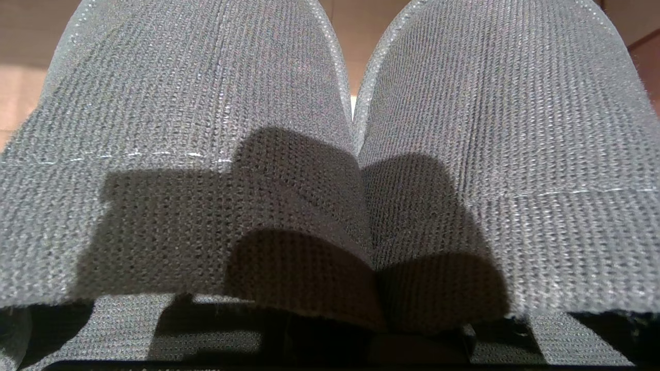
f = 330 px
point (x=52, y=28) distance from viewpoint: 59.4 centimeters.
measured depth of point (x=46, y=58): 58.9 centimeters.
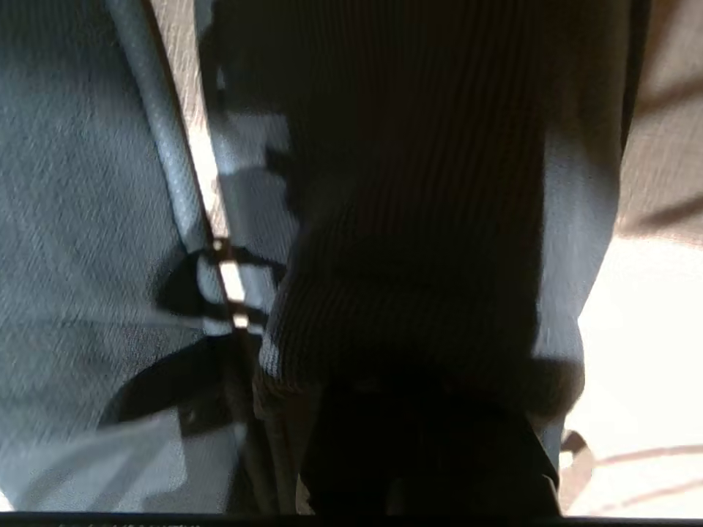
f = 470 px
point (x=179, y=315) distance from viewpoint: 13.7 centimeters.
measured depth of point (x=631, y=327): 14.1 centimeters.
